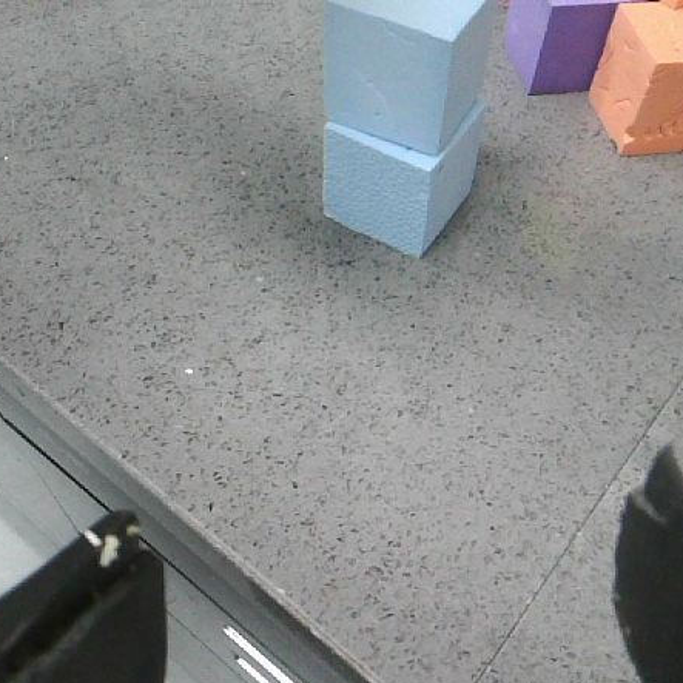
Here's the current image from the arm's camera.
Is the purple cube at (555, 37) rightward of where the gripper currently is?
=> yep
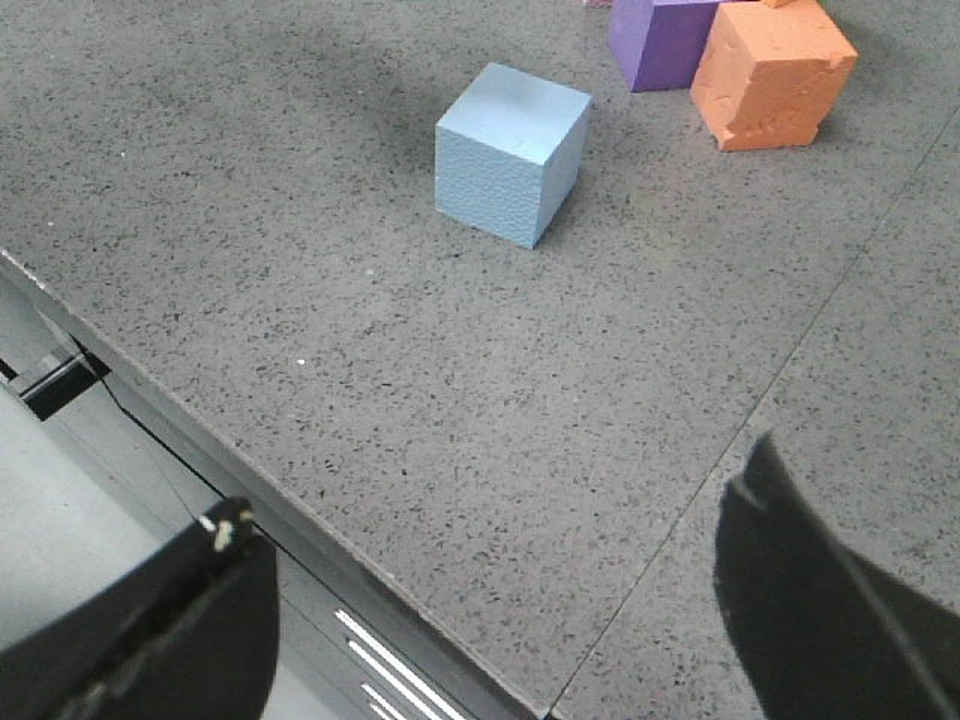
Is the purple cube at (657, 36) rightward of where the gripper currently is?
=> yep
